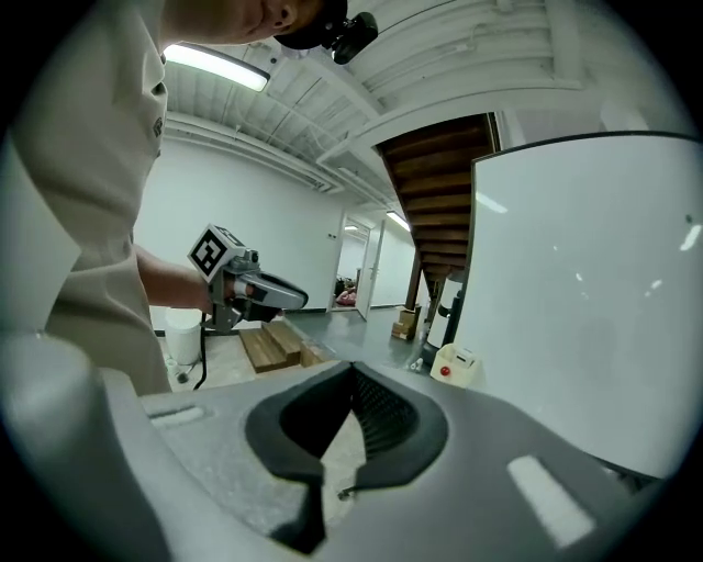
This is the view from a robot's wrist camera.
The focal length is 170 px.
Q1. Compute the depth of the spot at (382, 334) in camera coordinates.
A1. The z-distance from the camera to the spot at (382, 334) is 99.3 inches.

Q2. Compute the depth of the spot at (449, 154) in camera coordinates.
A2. The z-distance from the camera to the spot at (449, 154) is 55.8 inches.

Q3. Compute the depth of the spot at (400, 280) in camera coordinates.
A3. The z-distance from the camera to the spot at (400, 280) is 194.8 inches.

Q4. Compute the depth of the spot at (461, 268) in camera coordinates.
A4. The z-distance from the camera to the spot at (461, 268) is 98.7 inches.

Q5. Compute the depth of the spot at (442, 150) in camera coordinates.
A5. The z-distance from the camera to the spot at (442, 150) is 57.6 inches.

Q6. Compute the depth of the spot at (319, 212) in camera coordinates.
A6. The z-distance from the camera to the spot at (319, 212) is 110.5 inches.

